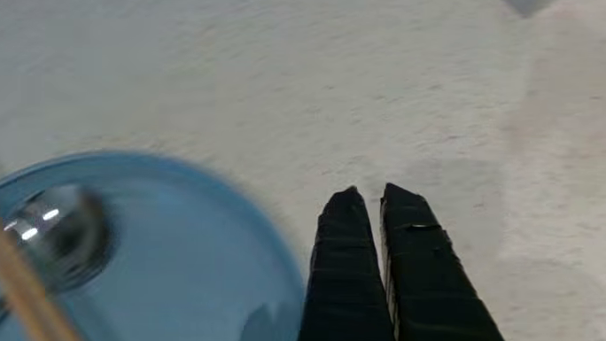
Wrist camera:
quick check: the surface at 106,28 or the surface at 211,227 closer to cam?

The surface at 211,227.

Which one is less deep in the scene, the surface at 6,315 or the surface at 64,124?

The surface at 6,315.

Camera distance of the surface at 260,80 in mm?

342 millimetres.

